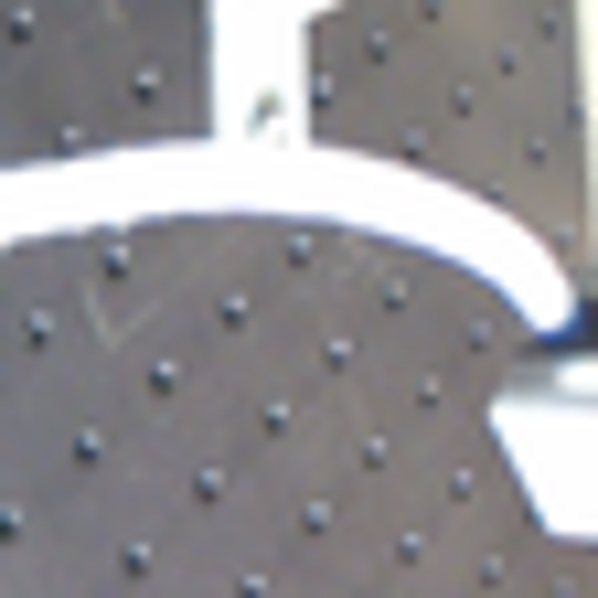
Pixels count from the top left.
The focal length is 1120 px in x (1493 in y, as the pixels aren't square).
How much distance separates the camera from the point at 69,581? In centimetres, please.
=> Depth: 25.9 centimetres.
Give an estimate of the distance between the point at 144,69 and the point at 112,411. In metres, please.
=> Close to 0.065 metres.
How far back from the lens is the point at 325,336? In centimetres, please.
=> It's about 30.8 centimetres away.
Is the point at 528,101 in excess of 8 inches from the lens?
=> yes
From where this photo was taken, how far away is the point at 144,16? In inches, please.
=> About 11.0 inches from the camera.
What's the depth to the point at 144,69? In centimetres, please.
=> 27.9 centimetres.
